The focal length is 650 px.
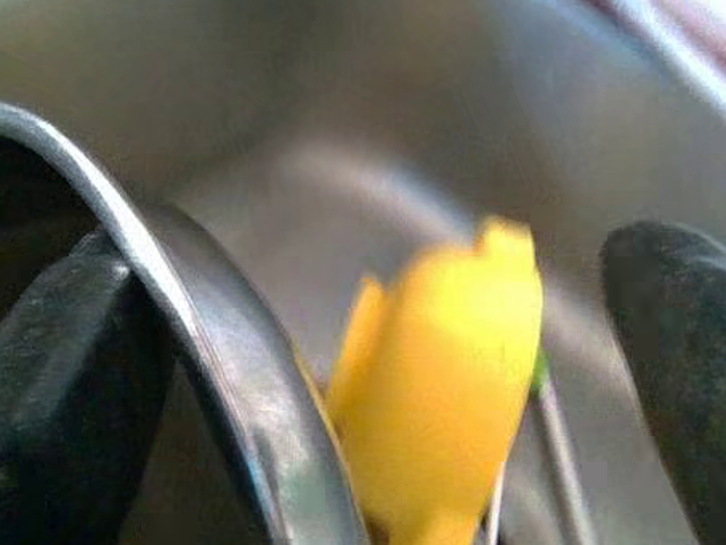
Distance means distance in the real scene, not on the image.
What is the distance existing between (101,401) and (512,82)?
26.8 centimetres

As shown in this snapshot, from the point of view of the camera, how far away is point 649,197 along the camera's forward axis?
0.955 ft

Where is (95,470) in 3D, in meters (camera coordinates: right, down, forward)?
(-0.027, 0.020, 0.066)

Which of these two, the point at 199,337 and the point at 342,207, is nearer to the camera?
the point at 199,337

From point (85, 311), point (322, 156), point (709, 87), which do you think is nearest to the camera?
point (85, 311)

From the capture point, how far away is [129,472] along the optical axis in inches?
2.85

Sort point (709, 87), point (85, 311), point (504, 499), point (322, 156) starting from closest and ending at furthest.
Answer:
point (85, 311) < point (709, 87) < point (504, 499) < point (322, 156)

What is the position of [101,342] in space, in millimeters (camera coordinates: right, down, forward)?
(-27, 7, 65)

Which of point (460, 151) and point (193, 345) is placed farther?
point (460, 151)

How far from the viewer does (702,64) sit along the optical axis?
0.270m

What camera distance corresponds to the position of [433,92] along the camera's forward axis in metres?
0.309

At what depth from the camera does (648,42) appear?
262mm

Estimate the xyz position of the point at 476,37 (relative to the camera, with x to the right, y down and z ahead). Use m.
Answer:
(0.053, -0.109, 0.289)

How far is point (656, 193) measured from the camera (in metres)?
0.289

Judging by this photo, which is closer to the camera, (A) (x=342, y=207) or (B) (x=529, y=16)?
(B) (x=529, y=16)

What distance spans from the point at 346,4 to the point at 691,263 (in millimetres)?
236

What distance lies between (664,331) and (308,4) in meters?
0.230

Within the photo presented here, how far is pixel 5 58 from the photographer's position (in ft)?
0.508

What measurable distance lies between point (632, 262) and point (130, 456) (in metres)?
0.069

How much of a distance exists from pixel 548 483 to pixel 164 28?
258mm

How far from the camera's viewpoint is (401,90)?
1.022ft

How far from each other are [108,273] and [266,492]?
3.0cm

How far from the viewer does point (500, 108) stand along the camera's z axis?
0.303 meters
